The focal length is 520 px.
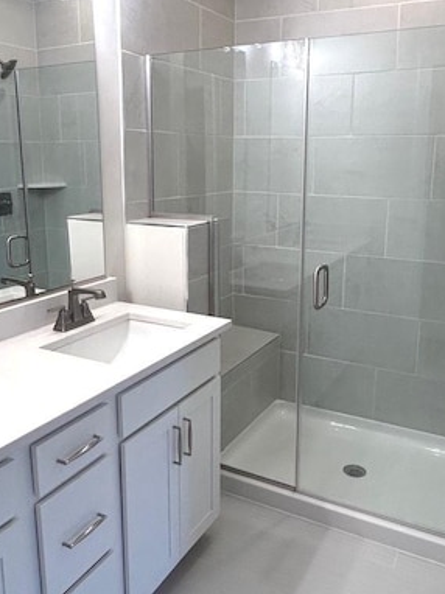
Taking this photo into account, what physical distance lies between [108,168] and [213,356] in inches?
32.9

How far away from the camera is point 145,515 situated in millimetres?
1557

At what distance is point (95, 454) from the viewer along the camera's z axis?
1328 millimetres

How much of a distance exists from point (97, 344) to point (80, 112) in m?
0.84

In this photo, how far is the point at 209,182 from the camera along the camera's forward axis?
247 centimetres

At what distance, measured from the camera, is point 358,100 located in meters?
2.26

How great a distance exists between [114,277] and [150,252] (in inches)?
7.0

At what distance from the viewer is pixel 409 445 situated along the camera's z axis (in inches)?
101

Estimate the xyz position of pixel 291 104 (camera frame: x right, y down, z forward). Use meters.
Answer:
(0.32, -0.89, 2.32)

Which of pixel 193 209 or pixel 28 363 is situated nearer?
pixel 28 363

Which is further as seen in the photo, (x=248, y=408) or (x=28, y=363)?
(x=248, y=408)

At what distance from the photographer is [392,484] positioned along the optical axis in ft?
7.54

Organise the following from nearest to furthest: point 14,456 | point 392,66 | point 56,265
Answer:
point 14,456, point 56,265, point 392,66

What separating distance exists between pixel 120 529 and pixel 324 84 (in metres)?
1.92

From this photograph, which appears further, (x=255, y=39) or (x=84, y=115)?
(x=255, y=39)

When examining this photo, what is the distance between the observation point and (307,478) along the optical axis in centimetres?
233

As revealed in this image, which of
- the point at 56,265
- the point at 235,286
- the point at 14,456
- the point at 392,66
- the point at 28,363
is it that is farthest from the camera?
the point at 235,286

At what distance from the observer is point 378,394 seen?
2.64 meters

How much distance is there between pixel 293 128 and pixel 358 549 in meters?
1.77

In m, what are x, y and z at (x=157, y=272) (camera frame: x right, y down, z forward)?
(-0.25, -0.11, 2.08)

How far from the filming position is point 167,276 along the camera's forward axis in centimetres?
206

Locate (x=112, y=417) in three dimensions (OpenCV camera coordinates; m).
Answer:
(-0.28, 0.30, 1.37)

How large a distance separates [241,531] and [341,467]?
0.59m
